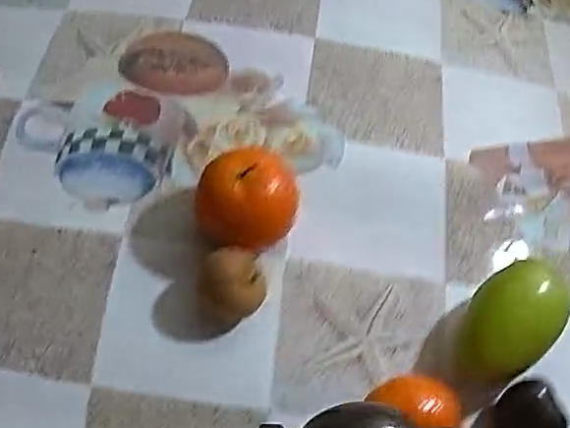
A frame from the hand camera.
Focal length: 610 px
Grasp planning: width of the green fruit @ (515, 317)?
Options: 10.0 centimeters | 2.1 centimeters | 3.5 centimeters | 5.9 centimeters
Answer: 3.5 centimeters
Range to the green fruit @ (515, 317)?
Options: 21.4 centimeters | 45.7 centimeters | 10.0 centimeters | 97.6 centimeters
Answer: 21.4 centimeters
